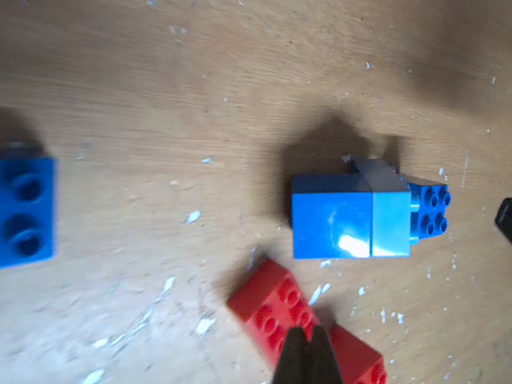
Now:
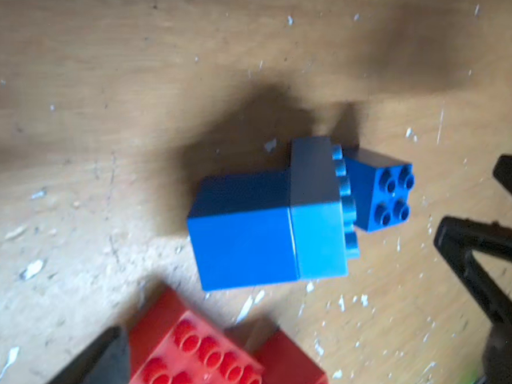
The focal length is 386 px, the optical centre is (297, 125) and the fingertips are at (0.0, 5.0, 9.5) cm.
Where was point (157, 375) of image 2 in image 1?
[267, 318]
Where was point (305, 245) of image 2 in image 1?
[380, 224]
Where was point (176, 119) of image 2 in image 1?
[291, 124]
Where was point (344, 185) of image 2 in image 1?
[407, 186]
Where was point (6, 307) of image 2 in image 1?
[174, 241]
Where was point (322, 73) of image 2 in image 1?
[384, 109]
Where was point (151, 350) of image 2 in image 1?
[263, 299]
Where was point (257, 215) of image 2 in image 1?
[348, 196]
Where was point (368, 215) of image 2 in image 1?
[416, 223]
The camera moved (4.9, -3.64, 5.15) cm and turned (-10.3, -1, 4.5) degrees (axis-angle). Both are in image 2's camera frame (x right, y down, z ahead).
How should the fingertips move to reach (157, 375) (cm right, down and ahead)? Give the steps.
Match in image 1: (267, 318)
Lens distortion: small
Corrected for the turn = (267, 318) rotated by (10.3, 1, -4.5) degrees = (287, 239)
Disparity in y = 239 − 375 = -136 px
Pixels from centre = 239 − 125 = 114 px
Depth = (focal length × move down − pixels from centre × move ahead) ÷ disparity = (386 × (-3.64) − 114 × 5.15) ÷ (-136) = (-1405.04 − 587.1) ÷ (-136) = -1992.14 ÷ (-136) = 14.6 cm
Right of the camera ≈ -5.4 cm
Down from the camera ≈ 8.8 cm
Offset = (right, down, depth) − fingertips = (-5.4, 8.8, 14.6) − (0.0, 5.0, 9.5) = (-5.4, 3.8, 5.1) cm
Between the fingers? no
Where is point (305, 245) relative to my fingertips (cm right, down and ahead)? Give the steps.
Match in image 1: (380, 224)
Lens distortion: small
Corrected for the turn = (380, 224) rotated by (10.3, 1, -4.5) degrees = (389, 146)
Disparity in y = 146 − 245 = -99 px
Pixels from centre = 146 − 125 = 21 px
Depth = (focal length × move down − pixels from centre × move ahead) ÷ disparity = (386 × (-3.64) − 21 × 5.15) ÷ (-99) = (-1405.04 − 108.15) ÷ (-99) = -1513.19 ÷ (-99) = 15.3 cm
Right of the camera ≈ 0.3 cm
Down from the camera ≈ 4.5 cm
Offset = (right, down, depth) − fingertips = (0.3, 4.5, 15.3) − (0.0, 5.0, 9.5) = (0.3, -0.5, 5.8) cm
Between the fingers? no
